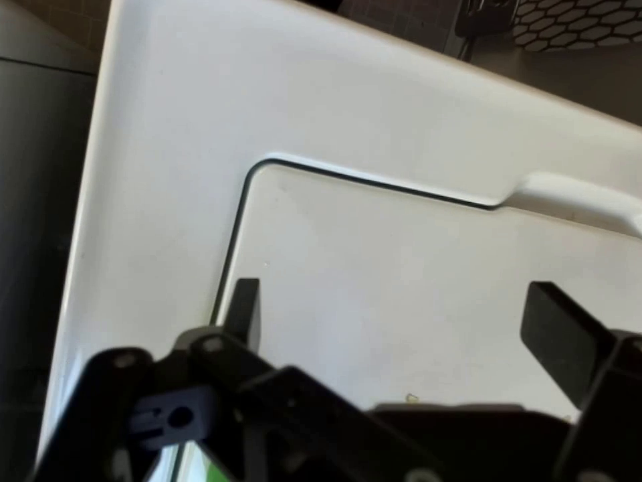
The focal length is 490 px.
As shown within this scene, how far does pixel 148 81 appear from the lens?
0.244 metres

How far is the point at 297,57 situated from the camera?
0.872 feet

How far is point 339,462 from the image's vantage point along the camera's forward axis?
7.4 cm

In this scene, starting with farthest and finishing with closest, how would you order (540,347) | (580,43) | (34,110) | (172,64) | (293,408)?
(580,43), (34,110), (172,64), (540,347), (293,408)

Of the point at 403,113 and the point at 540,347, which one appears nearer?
the point at 540,347

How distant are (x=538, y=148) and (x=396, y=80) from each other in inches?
4.84

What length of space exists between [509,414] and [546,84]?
0.980m

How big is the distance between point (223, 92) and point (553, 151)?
0.235 m

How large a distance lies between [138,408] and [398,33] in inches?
52.28

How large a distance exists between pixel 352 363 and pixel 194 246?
5.35 inches

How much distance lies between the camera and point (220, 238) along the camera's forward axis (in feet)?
0.925

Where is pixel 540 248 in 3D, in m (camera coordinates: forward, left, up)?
(0.366, -0.159, -0.005)

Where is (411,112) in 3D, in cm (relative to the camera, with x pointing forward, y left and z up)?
(29.9, -5.4, 7.8)

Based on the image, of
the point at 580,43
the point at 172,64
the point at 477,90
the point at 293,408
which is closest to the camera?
the point at 293,408

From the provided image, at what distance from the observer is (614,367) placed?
4.02 inches

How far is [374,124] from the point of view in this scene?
0.962 feet

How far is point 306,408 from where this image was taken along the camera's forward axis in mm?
87

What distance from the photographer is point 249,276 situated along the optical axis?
295mm

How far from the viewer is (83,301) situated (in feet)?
0.866

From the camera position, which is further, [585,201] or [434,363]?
[585,201]

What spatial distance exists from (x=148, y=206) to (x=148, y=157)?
2.6 centimetres

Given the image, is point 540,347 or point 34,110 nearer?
point 540,347

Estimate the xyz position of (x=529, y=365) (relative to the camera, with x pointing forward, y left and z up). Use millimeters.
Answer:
(391, -162, -97)
